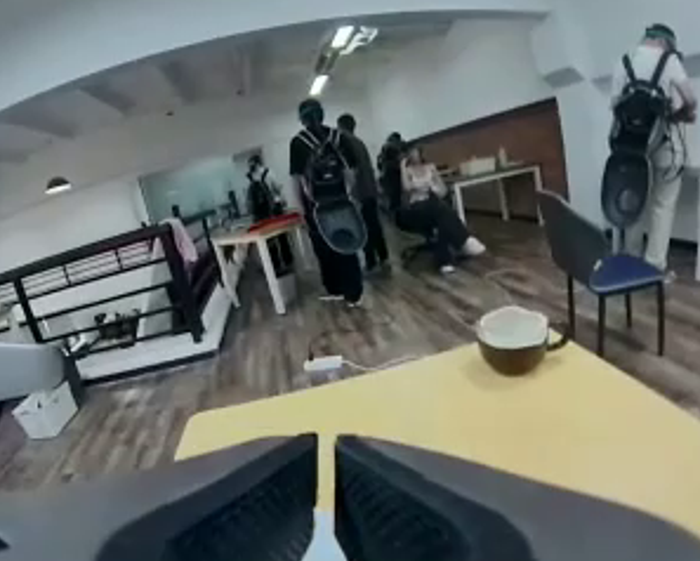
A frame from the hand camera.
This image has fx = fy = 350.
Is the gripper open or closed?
Nearly closed, with a narrow gap
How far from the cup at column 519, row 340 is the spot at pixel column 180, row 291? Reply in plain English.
The distance is about 2.56 metres.
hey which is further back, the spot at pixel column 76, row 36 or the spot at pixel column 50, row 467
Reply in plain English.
The spot at pixel column 76, row 36 sits farther back.
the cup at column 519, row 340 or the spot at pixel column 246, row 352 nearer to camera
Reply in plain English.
The cup at column 519, row 340, by the look of it.
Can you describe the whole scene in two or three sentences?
Dark gripper jaws extend over a yellow tabletop that has a brown mug with a pale interior near its edge. Beyond it is a room with wood-look flooring, white tables, a dark chair with a blue seat and a black railing. Several people are in the room, some wearing dark backpack-like gear, and one is seated.
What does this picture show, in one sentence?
It shows a gripper's-eye view of an indoor workspace, with several people standing or sitting beyond a yellow tabletop.
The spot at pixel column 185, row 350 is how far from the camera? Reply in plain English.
About 2.57 metres from the camera.
